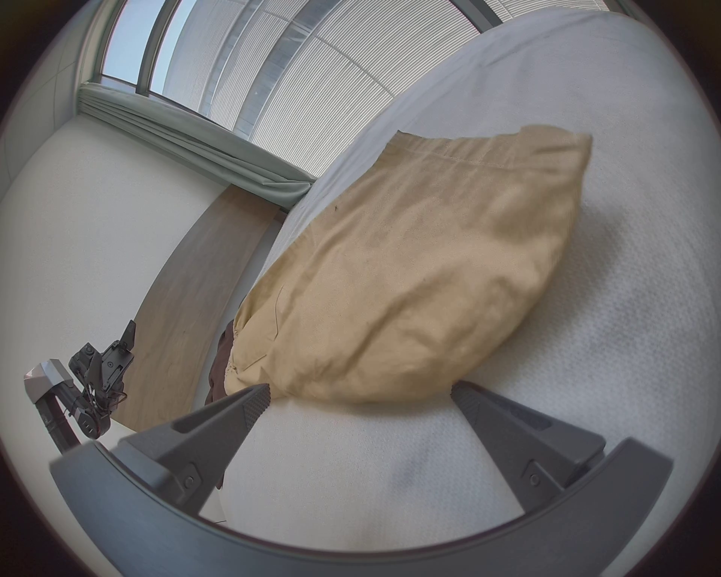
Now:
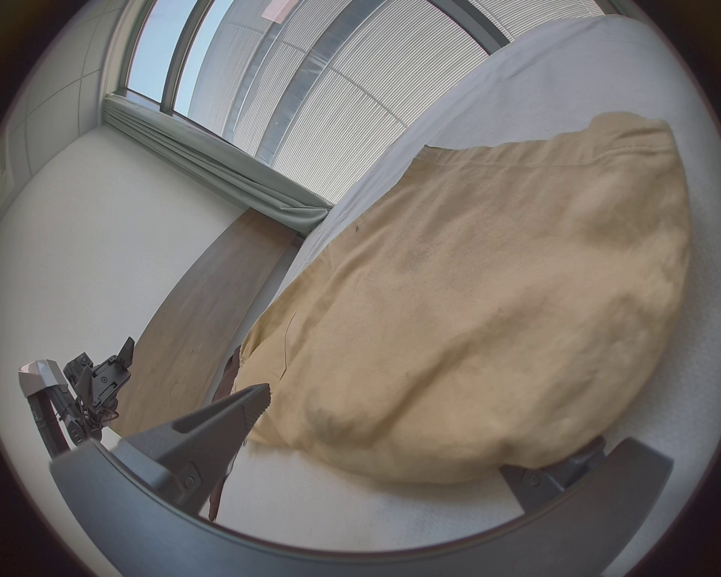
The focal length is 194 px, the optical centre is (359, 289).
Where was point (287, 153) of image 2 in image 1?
[268, 124]
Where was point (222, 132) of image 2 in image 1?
[199, 106]
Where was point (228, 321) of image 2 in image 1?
[216, 299]
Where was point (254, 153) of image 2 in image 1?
[232, 126]
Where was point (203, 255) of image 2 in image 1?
[187, 235]
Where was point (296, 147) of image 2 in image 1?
[277, 120]
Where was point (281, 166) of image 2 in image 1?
[261, 138]
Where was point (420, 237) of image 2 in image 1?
[385, 220]
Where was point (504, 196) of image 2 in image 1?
[450, 189]
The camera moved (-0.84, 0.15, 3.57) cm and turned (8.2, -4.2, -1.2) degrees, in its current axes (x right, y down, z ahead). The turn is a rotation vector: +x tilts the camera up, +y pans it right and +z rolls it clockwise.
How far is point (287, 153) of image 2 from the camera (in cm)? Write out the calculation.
Match in image 1: (268, 124)
Lens distortion: too large to triangulate
Estimated depth ≈ 101.4 cm
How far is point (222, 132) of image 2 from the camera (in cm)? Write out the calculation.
Match in image 1: (199, 106)
Lens distortion: too large to triangulate
Estimated depth ≈ 90.5 cm
